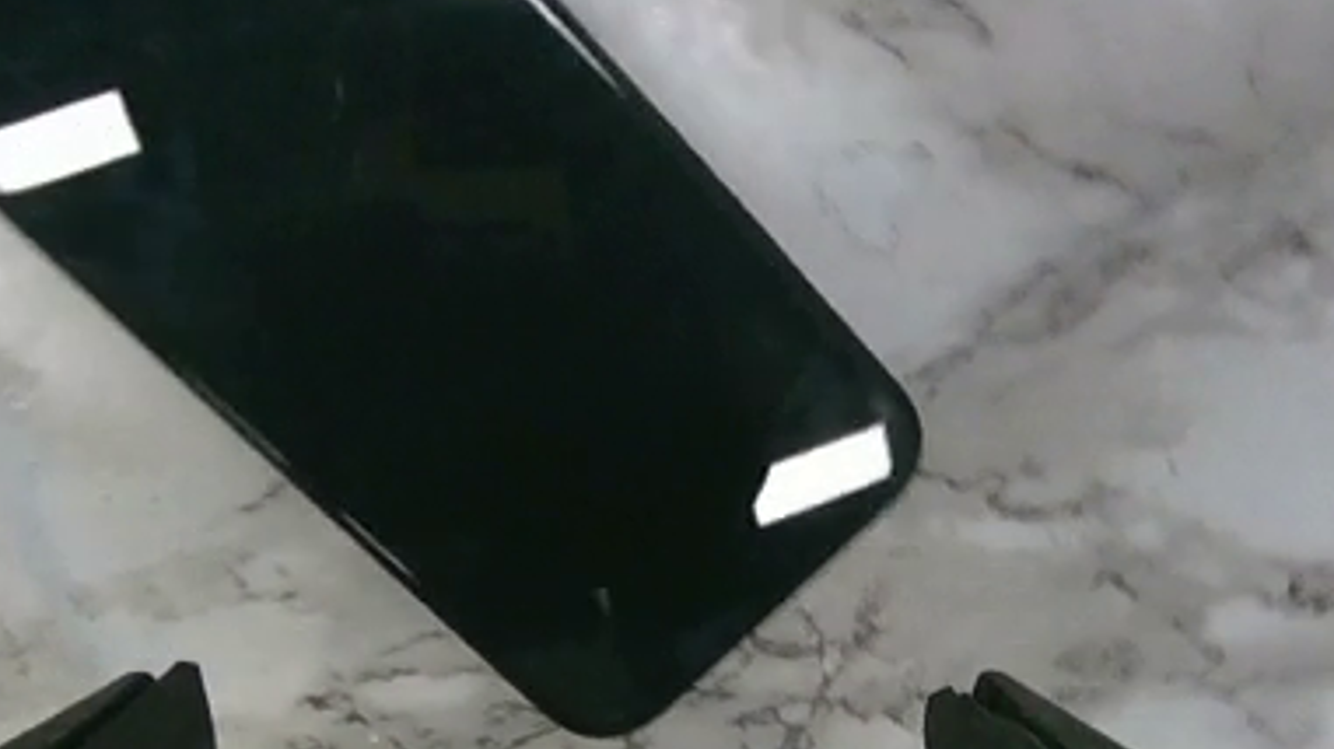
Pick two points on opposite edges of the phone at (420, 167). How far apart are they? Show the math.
Physical size ≈ 7.0 cm
Edges: (196, 391), (570, 18)
Apparent size = √((570 − 196)² + (391 − 18)²) = 528 px
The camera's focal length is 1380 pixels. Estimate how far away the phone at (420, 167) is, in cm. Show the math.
Distance = focal length × physical size ÷ apparent size = 1380 × 7.0 ÷ 528 = 18.3 cm
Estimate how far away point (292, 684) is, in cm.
20.7
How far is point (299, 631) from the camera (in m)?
0.20
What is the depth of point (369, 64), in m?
0.18
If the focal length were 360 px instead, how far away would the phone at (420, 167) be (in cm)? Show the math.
Distance = focal length × physical size ÷ apparent size = 360 × 7.0 ÷ 528 = 4.8 cm
